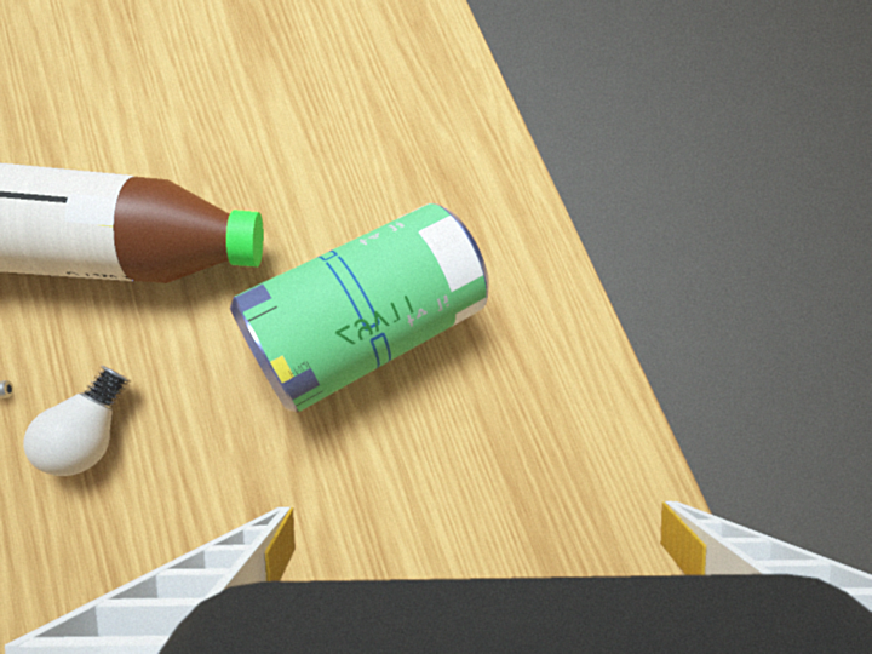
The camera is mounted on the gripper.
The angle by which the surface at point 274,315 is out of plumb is 80°.
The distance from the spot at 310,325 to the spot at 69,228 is 5.0 inches.
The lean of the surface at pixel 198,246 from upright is 39°.
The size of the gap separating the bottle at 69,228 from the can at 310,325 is 0.7 inches.
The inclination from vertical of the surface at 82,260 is 25°.
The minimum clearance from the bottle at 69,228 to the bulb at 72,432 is 1.8 inches.
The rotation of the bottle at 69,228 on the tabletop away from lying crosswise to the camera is 1°.
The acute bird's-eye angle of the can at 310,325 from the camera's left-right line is 32°.
